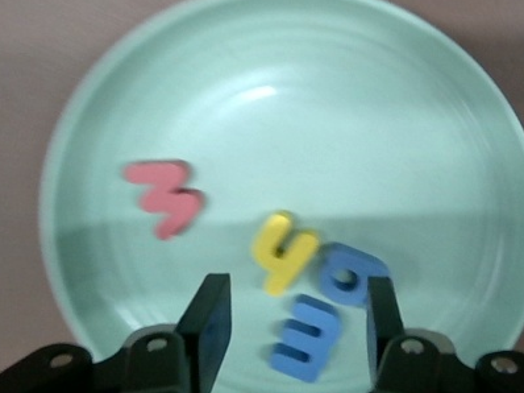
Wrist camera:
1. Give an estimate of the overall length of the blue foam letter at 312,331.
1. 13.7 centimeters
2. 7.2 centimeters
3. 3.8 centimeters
3. 3.8 centimeters
